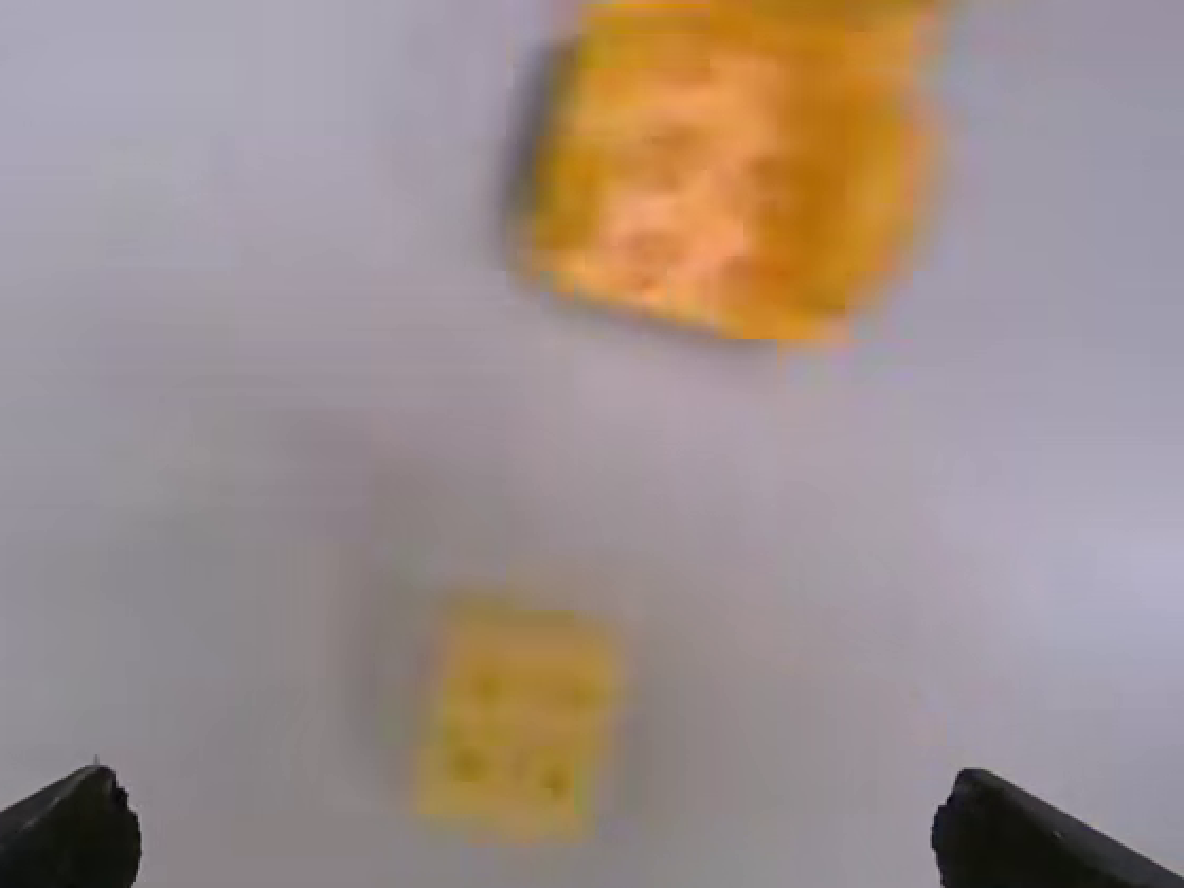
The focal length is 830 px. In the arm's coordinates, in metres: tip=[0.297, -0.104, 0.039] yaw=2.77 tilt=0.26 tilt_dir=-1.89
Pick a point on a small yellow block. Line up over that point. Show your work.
Small yellow block: at (522, 723)
Where the gripper would land: (531, 645)
Error right in the picture ~ -0.001 m
Error up in the picture ~ -0.016 m
Picture right, in the arm's axes = (cos(yaw), sin(yaw)) = (cos(2.77), sin(2.77)) = (-0.932, 0.363)
Picture up, in the arm's axes = (-sin(yaw), cos(yaw)) = (-0.363, -0.932)
Move = error right * picture right + error up * picture up = -0.001 * (-0.932, 0.363) + (-0.016) * (-0.363, -0.932) = (0.007, 0.015) m
Goal = tip + move = (0.297, -0.104) + (0.007, 0.015) = (0.304, -0.089) m
Length of the move = sqrt(0.007**2 + 0.015**2) = 0.017 m
Lined up to begin with (within 0.02 m)? 0.017 < 0.02, so yes
